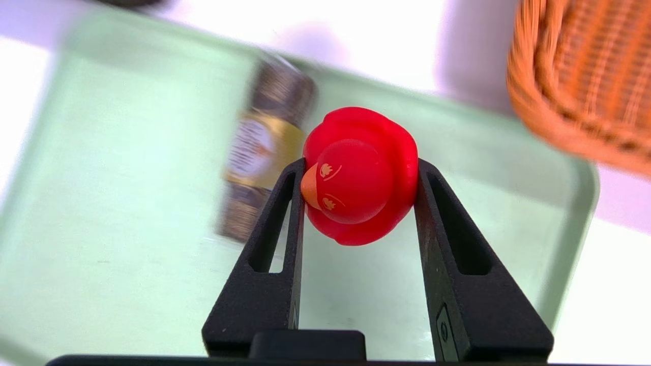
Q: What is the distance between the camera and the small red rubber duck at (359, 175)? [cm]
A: 9.5
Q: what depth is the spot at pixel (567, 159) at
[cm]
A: 19.9
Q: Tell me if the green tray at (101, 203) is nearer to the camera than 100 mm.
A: No.
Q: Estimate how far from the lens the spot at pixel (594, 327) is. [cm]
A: 19.2
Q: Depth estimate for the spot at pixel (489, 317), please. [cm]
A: 6.4
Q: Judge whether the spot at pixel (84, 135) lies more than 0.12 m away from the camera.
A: Yes.
